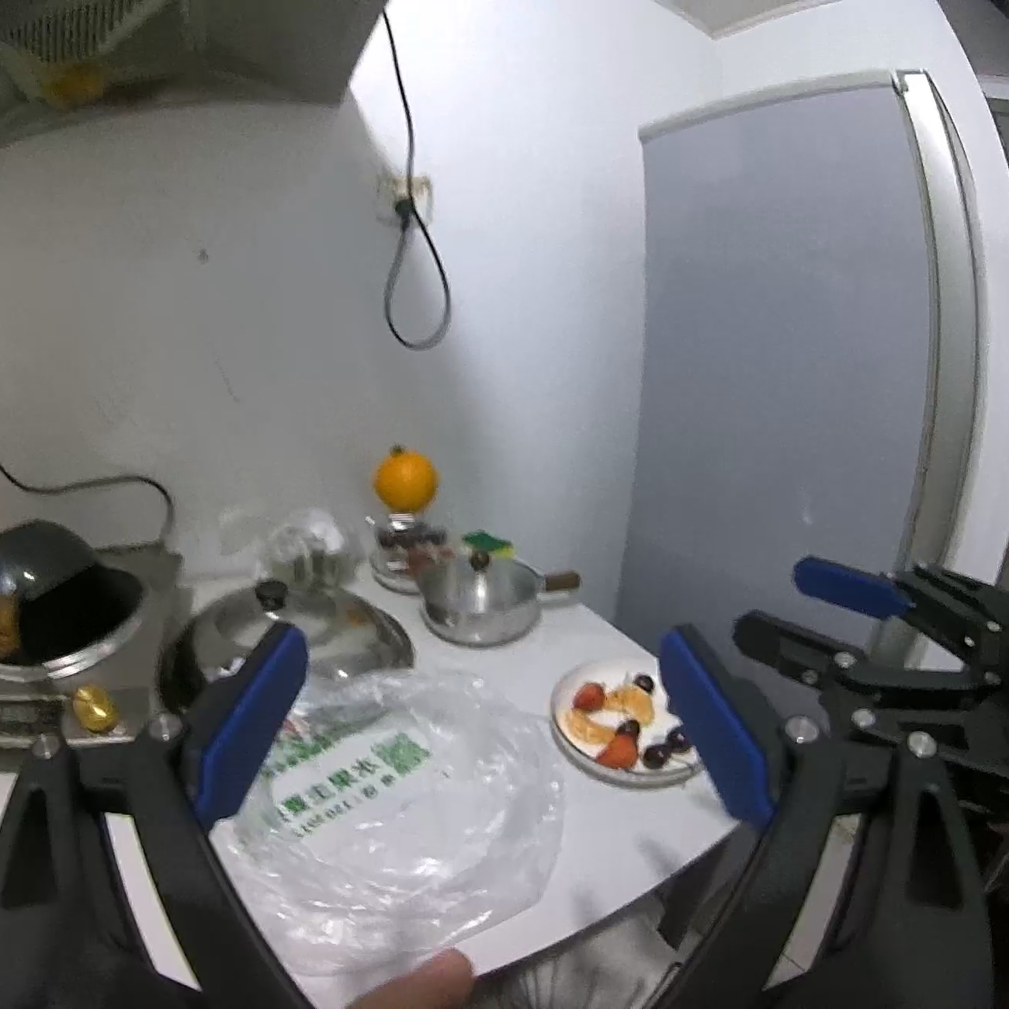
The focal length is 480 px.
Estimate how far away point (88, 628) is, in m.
0.38
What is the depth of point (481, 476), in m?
0.90
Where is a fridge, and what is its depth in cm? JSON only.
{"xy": [812, 365], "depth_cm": 46.4}
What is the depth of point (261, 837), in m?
0.26
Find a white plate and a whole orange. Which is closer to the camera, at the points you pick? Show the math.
White plate: pixel (618, 670), depth ≈ 50.6 cm
Whole orange: pixel (406, 481), depth ≈ 67.0 cm
Comparison: 50.6 < 67.0
Closer: white plate
